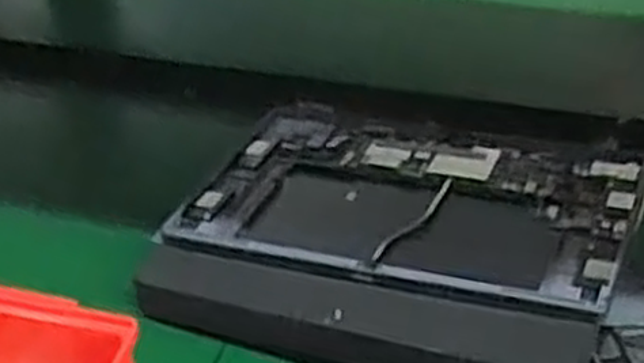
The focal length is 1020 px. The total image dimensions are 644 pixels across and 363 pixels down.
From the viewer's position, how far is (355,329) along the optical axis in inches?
20.45

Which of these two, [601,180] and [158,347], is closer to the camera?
[158,347]

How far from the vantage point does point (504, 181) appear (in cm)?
61.9

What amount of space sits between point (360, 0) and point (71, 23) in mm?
343

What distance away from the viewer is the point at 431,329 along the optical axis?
0.508 m

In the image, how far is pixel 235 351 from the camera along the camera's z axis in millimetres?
550

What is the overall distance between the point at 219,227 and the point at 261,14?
0.614 m

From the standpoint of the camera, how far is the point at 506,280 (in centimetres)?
53.3

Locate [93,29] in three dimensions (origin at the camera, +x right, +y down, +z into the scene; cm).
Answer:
(-26.9, -17.8, 120.1)

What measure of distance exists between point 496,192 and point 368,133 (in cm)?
10.9

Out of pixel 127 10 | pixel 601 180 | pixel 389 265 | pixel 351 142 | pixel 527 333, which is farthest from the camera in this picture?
pixel 127 10

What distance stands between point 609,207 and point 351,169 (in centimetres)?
16.1

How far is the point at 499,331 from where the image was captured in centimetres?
49.6

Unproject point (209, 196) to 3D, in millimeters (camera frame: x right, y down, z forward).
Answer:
(-69, 9, 630)

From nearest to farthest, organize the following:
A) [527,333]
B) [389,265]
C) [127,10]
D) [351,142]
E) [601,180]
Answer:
[527,333]
[389,265]
[601,180]
[351,142]
[127,10]

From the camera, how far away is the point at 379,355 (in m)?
0.517

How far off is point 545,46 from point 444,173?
1.545 ft

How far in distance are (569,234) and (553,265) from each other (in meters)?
0.033

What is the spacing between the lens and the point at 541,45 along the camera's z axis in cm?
105.7

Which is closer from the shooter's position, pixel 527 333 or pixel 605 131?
pixel 527 333

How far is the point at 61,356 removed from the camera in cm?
52.9

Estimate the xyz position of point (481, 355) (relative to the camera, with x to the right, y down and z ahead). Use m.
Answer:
(0.079, 0.086, 0.498)
